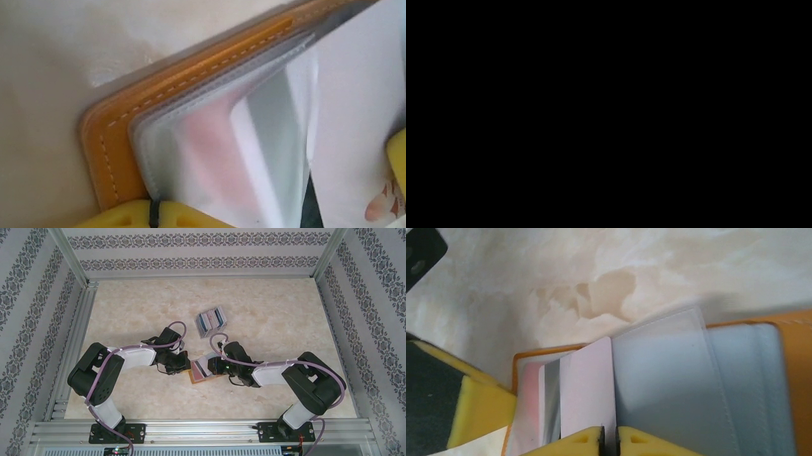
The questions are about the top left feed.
(1) The small orange-brown leather-like card holder at <109, 152> relative to the end effector axis, up/down, as seen from the wrist camera in meters? Roughly is fine. Format: JSON Count down as positive.
Solution: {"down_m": -0.02}
(2) Need the left-right offset of the small orange-brown leather-like card holder at <109, 152> wrt the fingertips. Give it in meters. Roughly is fine. Format: JSON Use signs: + is left.
Solution: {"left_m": 0.01}
